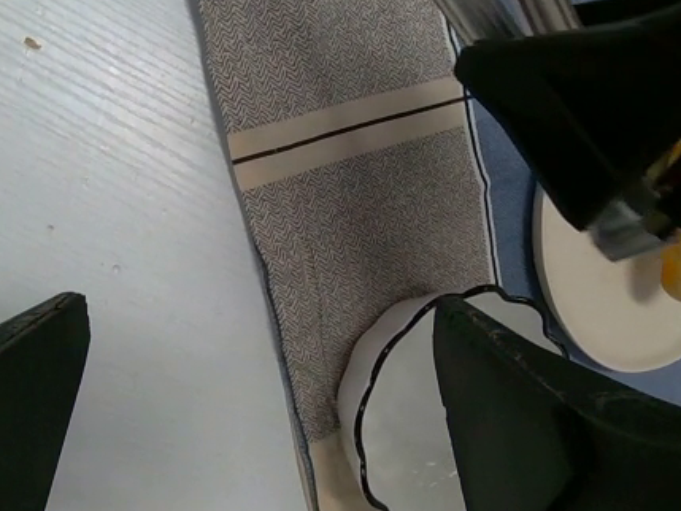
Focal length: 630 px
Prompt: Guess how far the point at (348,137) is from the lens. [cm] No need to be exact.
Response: 33 centimeters

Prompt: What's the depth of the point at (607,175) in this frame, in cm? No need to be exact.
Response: 20 centimeters

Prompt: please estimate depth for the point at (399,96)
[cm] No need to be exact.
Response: 34 centimeters

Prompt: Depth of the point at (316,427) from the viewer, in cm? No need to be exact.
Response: 33 centimeters

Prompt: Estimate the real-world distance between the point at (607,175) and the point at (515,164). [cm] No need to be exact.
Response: 19 centimeters

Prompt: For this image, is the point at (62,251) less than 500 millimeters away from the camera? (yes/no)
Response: yes

